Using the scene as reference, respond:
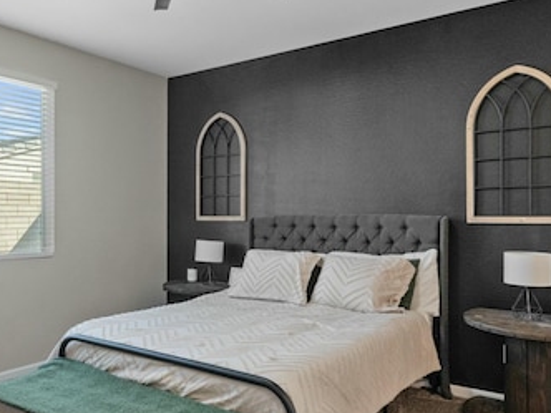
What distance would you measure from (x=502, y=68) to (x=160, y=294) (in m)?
3.54

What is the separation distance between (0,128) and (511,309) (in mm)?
3917

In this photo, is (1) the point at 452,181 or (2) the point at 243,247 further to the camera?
(2) the point at 243,247

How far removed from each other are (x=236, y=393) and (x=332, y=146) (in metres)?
2.71

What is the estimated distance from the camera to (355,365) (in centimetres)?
242

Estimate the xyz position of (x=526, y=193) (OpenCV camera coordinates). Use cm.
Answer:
(164, -7, 360)

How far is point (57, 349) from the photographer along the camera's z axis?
8.58 feet

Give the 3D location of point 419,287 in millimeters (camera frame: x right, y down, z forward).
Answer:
(977, 578, 3617)

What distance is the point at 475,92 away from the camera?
12.4 ft

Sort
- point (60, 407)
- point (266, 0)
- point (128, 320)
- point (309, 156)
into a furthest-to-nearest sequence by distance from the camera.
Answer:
1. point (309, 156)
2. point (266, 0)
3. point (128, 320)
4. point (60, 407)

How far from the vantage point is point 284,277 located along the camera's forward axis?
3.76 m

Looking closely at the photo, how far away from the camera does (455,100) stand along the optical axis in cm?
384

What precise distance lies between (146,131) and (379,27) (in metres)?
2.34

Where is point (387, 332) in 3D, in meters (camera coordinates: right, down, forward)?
(0.62, 0.72, 2.90)

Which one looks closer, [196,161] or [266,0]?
[266,0]

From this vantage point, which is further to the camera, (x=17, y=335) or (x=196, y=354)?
(x=17, y=335)

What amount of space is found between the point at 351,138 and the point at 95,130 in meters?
2.23

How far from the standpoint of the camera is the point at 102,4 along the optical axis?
11.3 feet

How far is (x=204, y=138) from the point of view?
5.06m

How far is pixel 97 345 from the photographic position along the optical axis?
248 centimetres

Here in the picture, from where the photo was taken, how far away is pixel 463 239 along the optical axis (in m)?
3.76

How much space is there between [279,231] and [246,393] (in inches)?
98.3

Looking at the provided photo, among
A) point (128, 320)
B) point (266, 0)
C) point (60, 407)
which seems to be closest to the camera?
point (60, 407)
